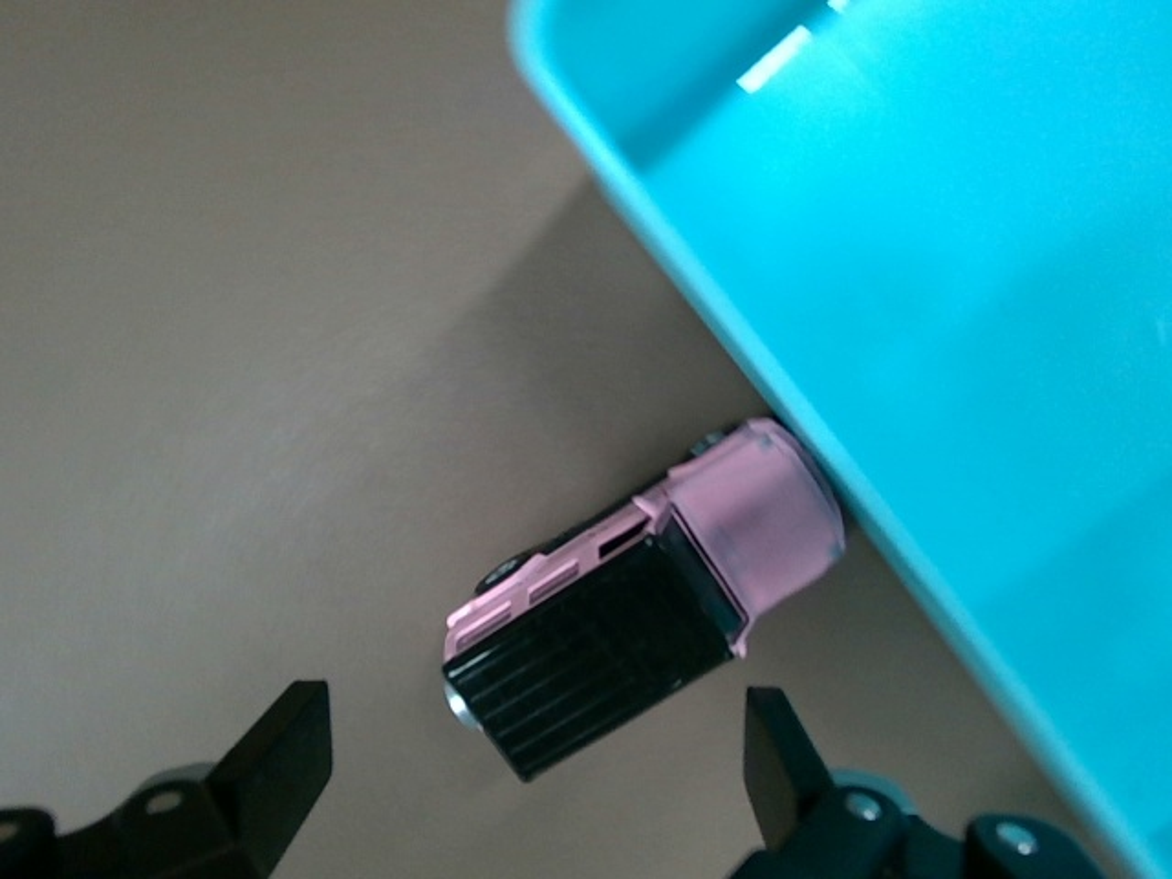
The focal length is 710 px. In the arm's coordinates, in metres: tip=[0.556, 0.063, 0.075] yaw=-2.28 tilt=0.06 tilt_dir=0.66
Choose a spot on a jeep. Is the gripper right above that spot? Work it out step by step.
Jeep: pixel (641, 614)
Spot straight below the gripper: (557, 648)
Error right in the image: about 0.023 m
Error up in the image: about 0.010 m
Image right, in the arm's axes = (cos(yaw), sin(yaw)) = (cos(-2.28), sin(-2.28)) = (-0.651, -0.759)
Image up, in the arm's axes = (-sin(yaw), cos(yaw)) = (0.759, -0.651)
Move = error right * image right + error up * image up = 0.023 * (-0.651, -0.759) + 0.010 * (0.759, -0.651) = (-0.007, -0.024) m
Target = tip + move = (0.556, 0.063) + (-0.007, -0.024) = (0.549, 0.039) m
Distance to move = sqrt((-0.007)^2 + (-0.024)^2) = 0.025 m
Lined up (within 0.02 m)? 0.025 >= 0.02, so no
